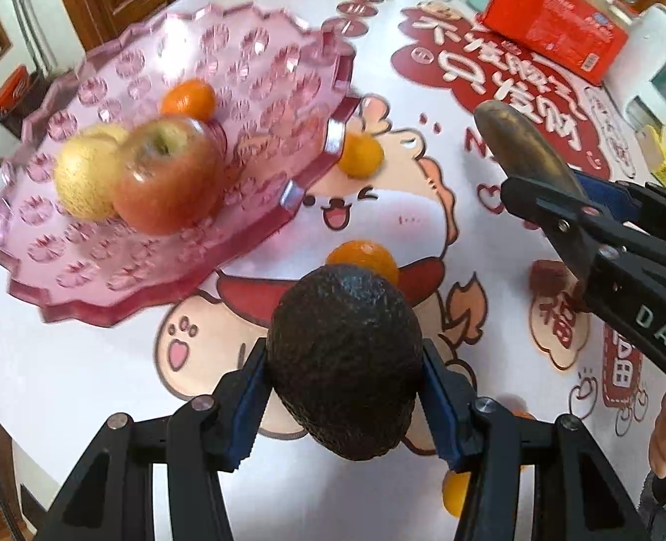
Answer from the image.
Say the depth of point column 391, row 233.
199 millimetres

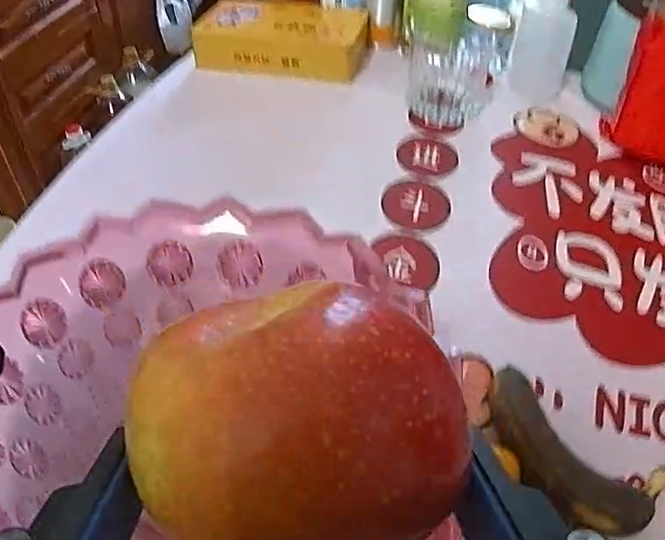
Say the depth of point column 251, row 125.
483 millimetres

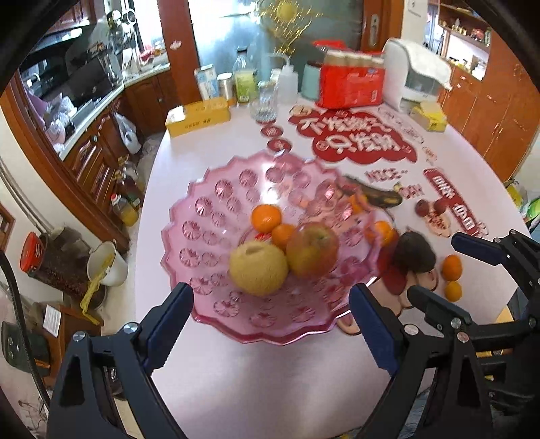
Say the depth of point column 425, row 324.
220 millimetres

